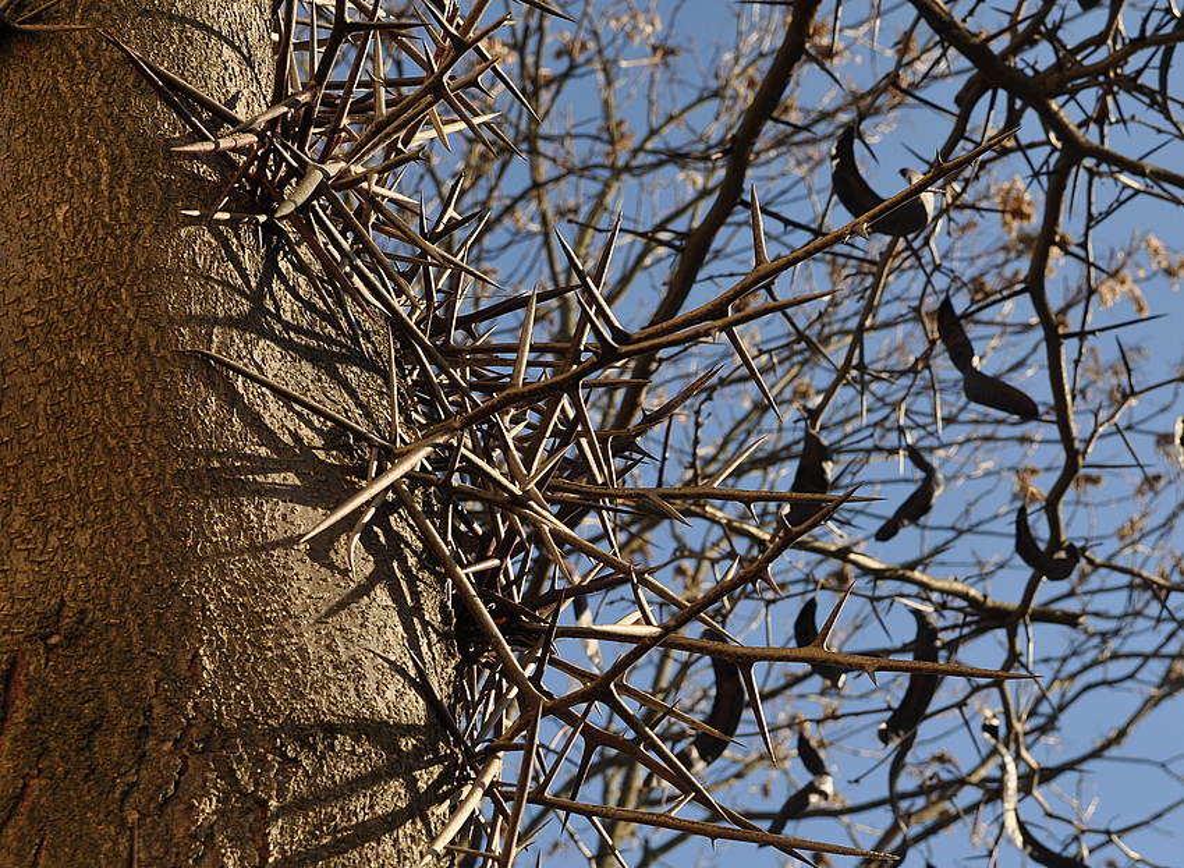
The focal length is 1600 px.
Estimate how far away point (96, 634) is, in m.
1.09
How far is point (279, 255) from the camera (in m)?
1.18
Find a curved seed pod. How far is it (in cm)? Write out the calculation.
Location: (915, 684)
Edges: (894, 743), (933, 617)
Span in the image = sqrt((933 - 894)^2 + (743 - 617)^2) = 132 px
Physical span: about 16.0 cm
Distance = focal length * physical span / span in the image = 1600 * 16.0 / 132 = 193.9 cm
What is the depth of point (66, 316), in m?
1.14
